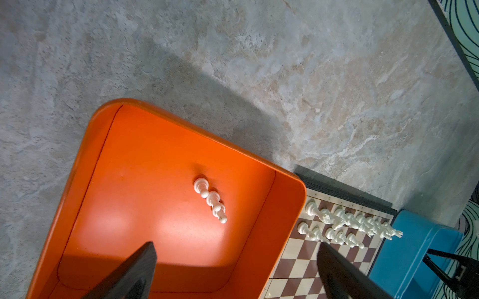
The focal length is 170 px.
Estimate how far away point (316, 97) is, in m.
0.220
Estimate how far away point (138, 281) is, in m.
0.078
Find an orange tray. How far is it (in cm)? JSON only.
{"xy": [130, 201], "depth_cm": 16.2}
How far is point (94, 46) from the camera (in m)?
0.130
